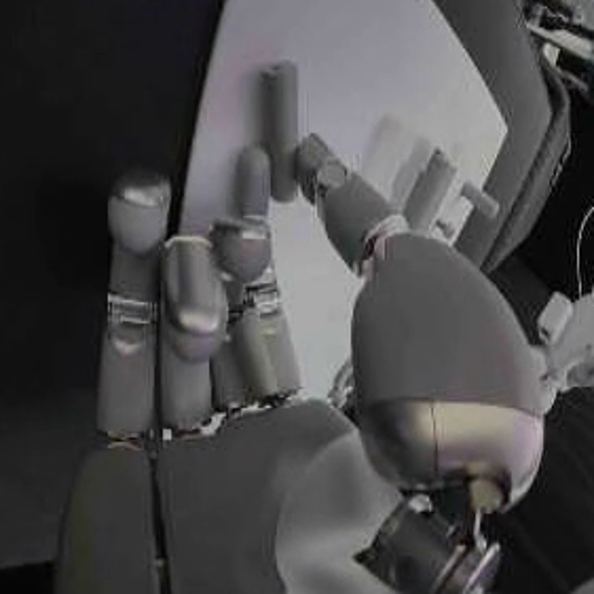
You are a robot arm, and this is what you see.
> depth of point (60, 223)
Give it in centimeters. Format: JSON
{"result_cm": 9.3}
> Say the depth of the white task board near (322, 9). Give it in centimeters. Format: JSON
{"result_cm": 9.6}
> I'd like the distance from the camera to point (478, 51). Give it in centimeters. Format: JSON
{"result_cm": 17.1}
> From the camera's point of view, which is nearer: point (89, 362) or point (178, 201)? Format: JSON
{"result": "point (178, 201)"}
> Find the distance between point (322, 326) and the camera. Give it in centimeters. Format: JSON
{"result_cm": 25.5}
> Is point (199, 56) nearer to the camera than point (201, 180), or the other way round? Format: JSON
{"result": "point (199, 56)"}
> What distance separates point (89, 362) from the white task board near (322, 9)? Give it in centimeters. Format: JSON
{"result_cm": 19.2}
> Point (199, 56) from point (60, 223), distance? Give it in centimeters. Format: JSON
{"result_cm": 8.0}
